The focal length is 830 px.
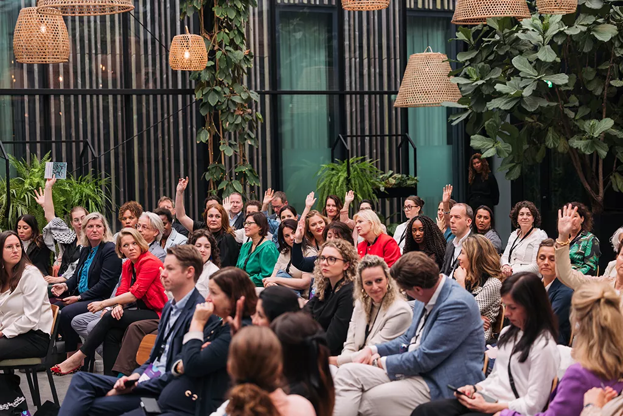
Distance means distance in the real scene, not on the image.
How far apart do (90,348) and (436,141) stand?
26.8 feet

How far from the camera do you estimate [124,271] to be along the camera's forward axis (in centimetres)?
662

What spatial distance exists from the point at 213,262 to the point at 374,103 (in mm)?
6639

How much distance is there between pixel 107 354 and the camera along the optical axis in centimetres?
628

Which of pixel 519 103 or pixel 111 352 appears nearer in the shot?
pixel 111 352

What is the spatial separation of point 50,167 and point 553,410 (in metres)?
6.74

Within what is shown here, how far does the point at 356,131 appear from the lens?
1268 centimetres

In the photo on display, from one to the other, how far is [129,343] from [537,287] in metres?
3.22

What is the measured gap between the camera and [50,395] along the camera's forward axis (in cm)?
640

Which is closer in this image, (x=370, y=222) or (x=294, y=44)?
(x=370, y=222)

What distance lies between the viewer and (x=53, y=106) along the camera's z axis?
36.5 feet

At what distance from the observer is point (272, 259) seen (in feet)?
24.6

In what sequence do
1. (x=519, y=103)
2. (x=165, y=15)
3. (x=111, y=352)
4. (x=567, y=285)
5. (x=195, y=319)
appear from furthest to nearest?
1. (x=165, y=15)
2. (x=519, y=103)
3. (x=111, y=352)
4. (x=567, y=285)
5. (x=195, y=319)

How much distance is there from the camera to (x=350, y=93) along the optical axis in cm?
1255

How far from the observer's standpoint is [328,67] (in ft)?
41.2

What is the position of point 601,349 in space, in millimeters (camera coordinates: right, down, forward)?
(1121, 546, 3215)

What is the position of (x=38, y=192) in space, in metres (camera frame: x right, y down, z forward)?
(-3.25, -0.19, 9.88)

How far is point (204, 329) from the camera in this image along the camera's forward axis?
4223 millimetres

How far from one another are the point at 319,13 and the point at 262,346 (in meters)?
10.5

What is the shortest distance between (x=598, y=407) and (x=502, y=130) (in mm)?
7576

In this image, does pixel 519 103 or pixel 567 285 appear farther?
pixel 519 103

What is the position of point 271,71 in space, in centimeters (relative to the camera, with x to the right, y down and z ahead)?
(-59, -200, 1221)

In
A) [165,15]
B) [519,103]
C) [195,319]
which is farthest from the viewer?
[165,15]
